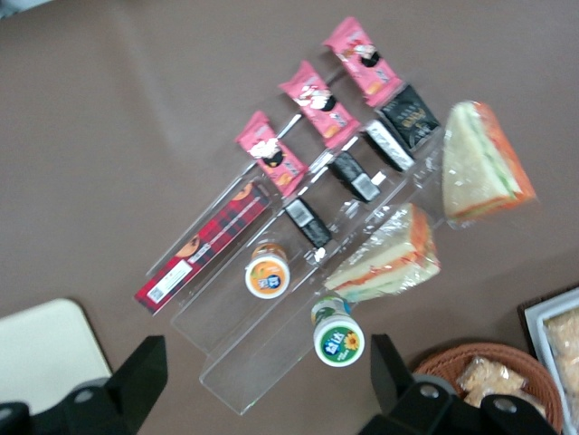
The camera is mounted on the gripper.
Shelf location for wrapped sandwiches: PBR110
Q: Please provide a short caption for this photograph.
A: Packaged snacks and wrapped sandwiches are arranged on and around a clear rack on a plain surface.
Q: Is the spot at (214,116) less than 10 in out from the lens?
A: nope
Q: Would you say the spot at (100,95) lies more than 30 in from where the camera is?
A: nope
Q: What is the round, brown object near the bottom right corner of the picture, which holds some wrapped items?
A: A woven basket
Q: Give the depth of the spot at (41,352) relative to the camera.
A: 24.3 in
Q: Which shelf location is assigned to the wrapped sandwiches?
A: The wrapped sandwiches are assigned to shelf location PBR110.
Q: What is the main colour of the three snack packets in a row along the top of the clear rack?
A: Pink
